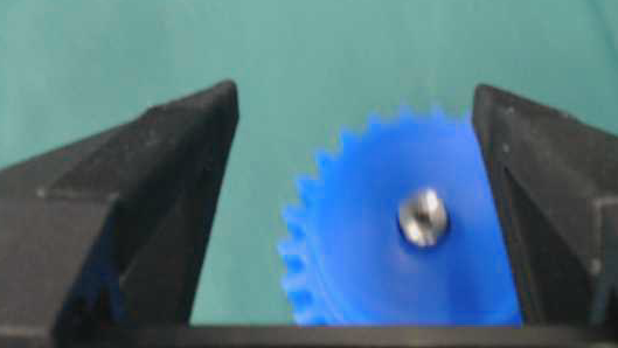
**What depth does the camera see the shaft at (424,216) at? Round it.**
approximately 7 inches

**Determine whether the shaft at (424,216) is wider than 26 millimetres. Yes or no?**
no

